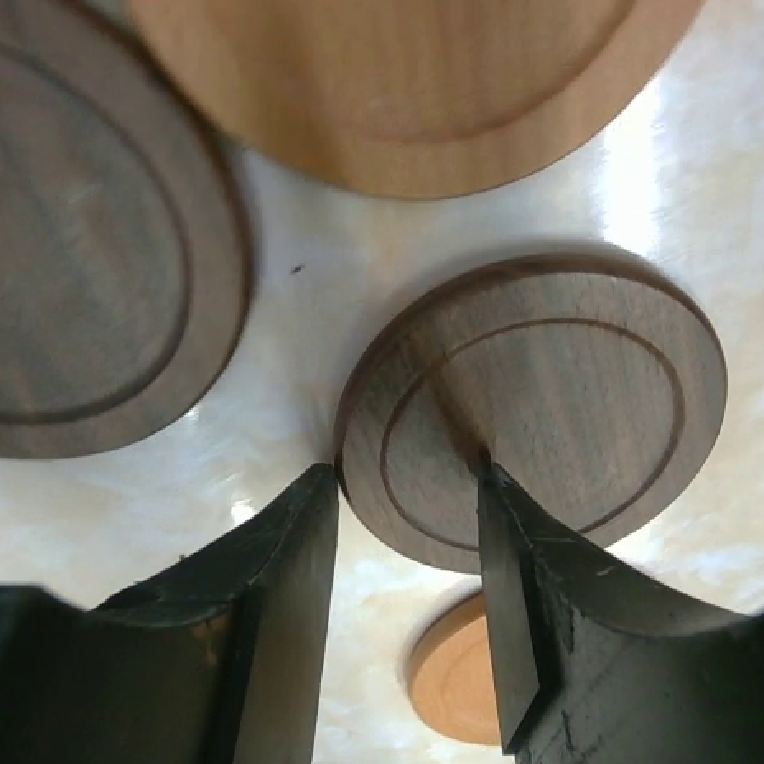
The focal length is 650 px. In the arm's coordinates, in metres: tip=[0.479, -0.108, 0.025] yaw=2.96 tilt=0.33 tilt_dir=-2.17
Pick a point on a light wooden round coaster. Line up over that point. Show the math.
Light wooden round coaster: pixel (384, 97)
Going straight down, the gripper lands at: (405, 477)
Offset right in the picture: about -0.003 m
Offset up in the picture: about 0.083 m
Picture right, in the arm's axes = (cos(yaw), sin(yaw)) = (cos(2.96), sin(2.96)) = (-0.984, 0.181)
Picture up, in the arm's axes = (-sin(yaw), cos(yaw)) = (-0.181, -0.984)
Move = offset right * picture right + offset up * picture up = -0.003 * (-0.984, 0.181) + 0.083 * (-0.181, -0.984) = (-0.012, -0.082) m
Target = tip + move = (0.479, -0.108) + (-0.012, -0.082) = (0.467, -0.190) m
Length of the move = sqrt((-0.012)^2 + (-0.082)^2) = 0.083 m
Lined up already (within 0.02 m)? 0.083 >= 0.02, so no
